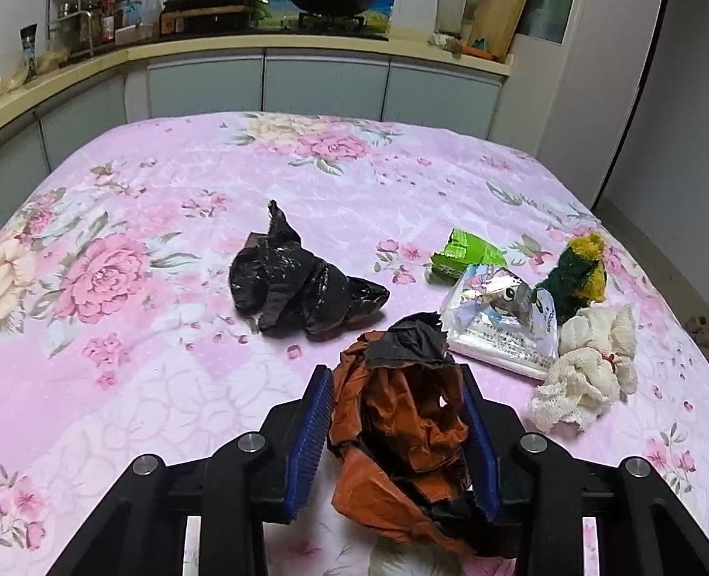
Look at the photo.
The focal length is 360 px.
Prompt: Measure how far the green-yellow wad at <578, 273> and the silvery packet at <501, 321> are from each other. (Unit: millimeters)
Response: Best guess: 60 millimeters.

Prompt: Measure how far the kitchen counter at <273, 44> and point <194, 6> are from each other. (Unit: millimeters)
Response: Best guess: 354 millimeters.

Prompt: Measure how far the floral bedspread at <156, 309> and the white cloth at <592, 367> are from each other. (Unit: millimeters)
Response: Best guess: 240 millimeters.

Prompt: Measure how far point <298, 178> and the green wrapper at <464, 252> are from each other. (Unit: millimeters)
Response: Best guess: 172 millimeters.

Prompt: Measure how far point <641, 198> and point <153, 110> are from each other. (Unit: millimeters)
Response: Best guess: 2551 millimeters.

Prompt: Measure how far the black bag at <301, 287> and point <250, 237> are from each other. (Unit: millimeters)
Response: Best guess: 50 millimeters.

